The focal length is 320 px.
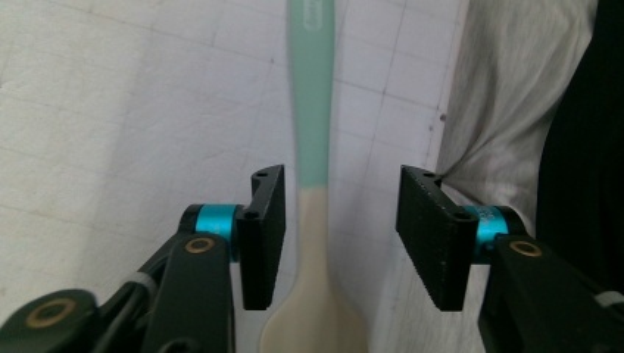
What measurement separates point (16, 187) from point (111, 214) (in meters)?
0.035

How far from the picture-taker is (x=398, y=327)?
12.6 centimetres

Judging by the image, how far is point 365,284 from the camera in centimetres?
12.6

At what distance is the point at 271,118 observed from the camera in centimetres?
12.6

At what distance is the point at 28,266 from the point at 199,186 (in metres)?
0.067

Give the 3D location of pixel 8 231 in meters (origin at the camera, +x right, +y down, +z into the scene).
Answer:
(-0.111, 0.020, 0.116)

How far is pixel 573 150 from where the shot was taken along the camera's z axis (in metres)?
0.197

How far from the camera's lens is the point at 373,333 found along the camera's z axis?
12.5 cm

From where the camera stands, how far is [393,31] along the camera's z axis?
13.3 cm

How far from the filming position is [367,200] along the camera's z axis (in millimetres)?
128

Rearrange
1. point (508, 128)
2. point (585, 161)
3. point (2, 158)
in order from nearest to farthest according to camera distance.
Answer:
point (2, 158) < point (585, 161) < point (508, 128)

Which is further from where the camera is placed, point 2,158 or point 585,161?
point 585,161

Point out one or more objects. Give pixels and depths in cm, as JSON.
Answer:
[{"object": "spoon", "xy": [312, 183], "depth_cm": 12.6}]

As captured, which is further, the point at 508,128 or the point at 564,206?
the point at 508,128

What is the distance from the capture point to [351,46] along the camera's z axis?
131mm

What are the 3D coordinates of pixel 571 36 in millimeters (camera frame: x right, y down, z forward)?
(169, -92, 206)

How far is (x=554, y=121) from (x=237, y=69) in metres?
0.206

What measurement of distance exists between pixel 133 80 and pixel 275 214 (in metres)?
0.084
